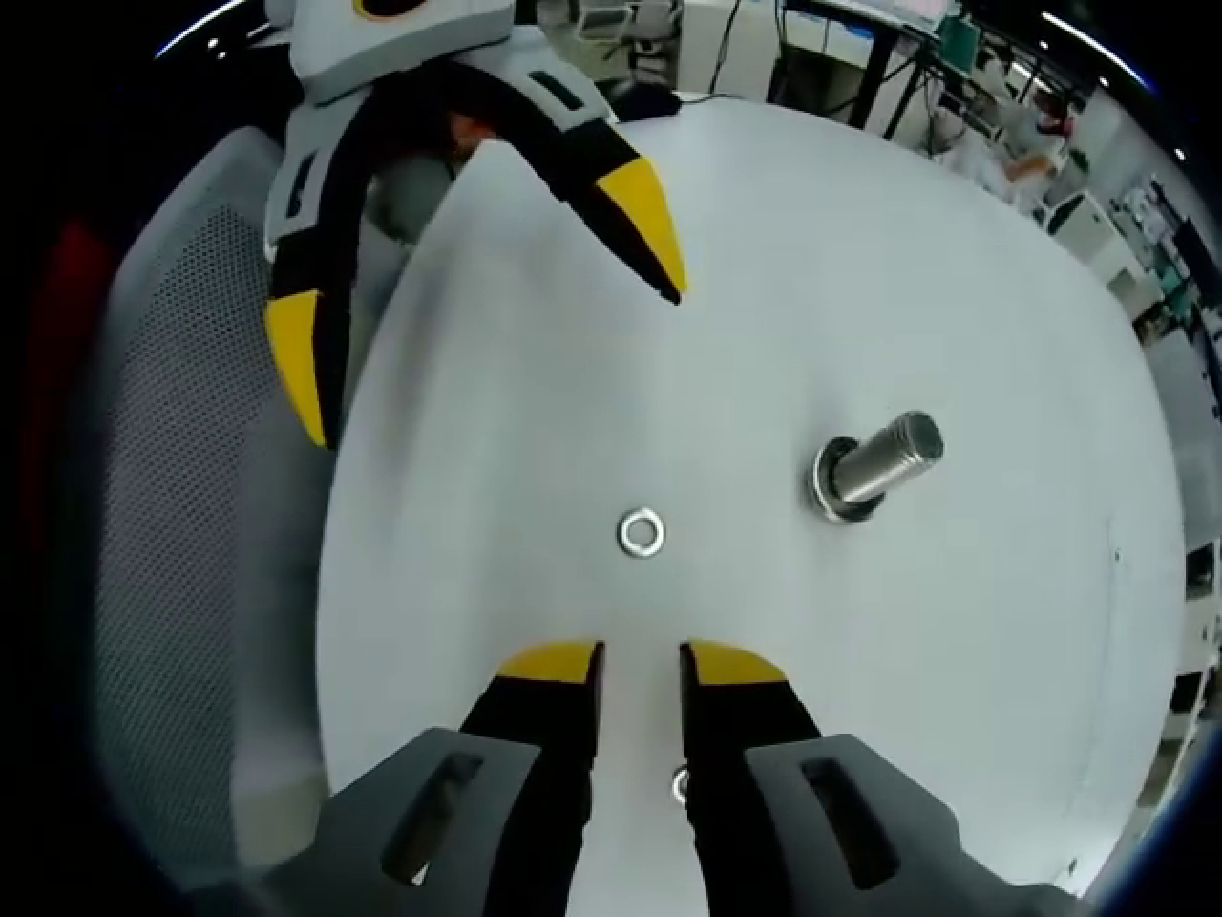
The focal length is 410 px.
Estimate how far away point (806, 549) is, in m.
0.155
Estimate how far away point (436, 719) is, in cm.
13.3
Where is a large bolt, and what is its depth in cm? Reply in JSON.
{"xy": [854, 472], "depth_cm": 13.0}
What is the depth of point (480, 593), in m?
0.150
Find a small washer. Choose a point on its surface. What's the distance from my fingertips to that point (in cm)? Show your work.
Where the fingertips would meet: pixel (637, 652), depth ≈ 12.5 cm
Small washer: pixel (634, 549), depth ≈ 15.5 cm
Forward = object depth - fingertip depth = 15.5 - 12.5 = 3.0 cm
Right of the fingertips ≈ 0.0 cm
Down from the fingertips ≈ -3.0 cm
Straight-line distance = sqrt(forward^2 + right^2 + down^2) = sqrt(3.0^2 + 0.0^2 + (-3.0)^2) = 4.2 cm
